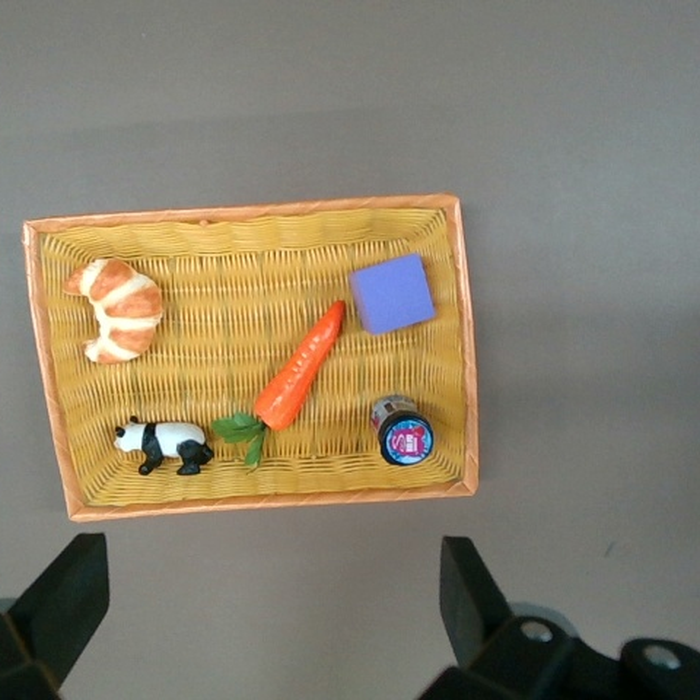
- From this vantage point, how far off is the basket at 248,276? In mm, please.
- 569 mm from the camera.
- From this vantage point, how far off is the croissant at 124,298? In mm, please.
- 522 mm from the camera.
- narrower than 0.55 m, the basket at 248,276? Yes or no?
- Yes.
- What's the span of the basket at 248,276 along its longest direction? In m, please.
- It measures roughly 0.40 m.
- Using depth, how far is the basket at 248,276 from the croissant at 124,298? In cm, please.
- They're about 12 cm apart.
